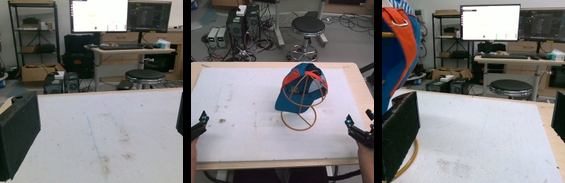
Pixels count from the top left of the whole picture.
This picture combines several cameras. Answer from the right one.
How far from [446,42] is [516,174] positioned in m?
3.54

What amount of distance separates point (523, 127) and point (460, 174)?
0.595ft

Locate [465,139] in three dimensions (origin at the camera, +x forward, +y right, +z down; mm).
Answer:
(304, -15, 87)

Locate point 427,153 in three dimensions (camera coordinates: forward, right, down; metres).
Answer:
(0.263, -0.074, 0.100)

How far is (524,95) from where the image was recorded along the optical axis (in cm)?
117.2

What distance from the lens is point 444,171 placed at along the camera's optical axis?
0.23 meters

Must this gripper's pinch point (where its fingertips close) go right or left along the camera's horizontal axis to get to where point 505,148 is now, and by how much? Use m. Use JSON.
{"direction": "right", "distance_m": 0.048}

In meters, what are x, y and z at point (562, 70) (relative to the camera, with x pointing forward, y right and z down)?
(2.452, 1.295, -0.306)

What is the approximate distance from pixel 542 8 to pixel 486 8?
56.5 cm

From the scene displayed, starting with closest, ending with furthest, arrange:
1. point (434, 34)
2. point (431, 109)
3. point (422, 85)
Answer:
point (431, 109) < point (422, 85) < point (434, 34)

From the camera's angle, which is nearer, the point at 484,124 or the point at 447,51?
the point at 484,124

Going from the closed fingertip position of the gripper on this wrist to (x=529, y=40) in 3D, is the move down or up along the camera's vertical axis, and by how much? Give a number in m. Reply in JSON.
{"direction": "up", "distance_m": 0.553}

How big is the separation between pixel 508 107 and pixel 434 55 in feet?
9.97

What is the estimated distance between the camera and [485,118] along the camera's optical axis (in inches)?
15.16

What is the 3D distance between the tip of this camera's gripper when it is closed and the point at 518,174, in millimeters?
168

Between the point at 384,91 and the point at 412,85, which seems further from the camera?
the point at 412,85

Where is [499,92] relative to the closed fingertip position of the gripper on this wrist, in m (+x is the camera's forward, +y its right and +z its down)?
(1.072, 0.175, 0.002)

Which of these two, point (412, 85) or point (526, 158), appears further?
point (412, 85)

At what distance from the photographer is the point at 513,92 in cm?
115.6

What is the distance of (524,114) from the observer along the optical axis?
413 mm

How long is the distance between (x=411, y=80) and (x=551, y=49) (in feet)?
7.97

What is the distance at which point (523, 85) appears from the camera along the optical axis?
1.26 m

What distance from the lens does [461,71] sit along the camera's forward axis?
284.1cm

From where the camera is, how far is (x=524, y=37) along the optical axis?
180.2 cm

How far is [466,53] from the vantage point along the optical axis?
3307 millimetres

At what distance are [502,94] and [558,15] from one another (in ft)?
3.60

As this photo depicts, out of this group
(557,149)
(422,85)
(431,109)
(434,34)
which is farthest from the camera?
(434,34)
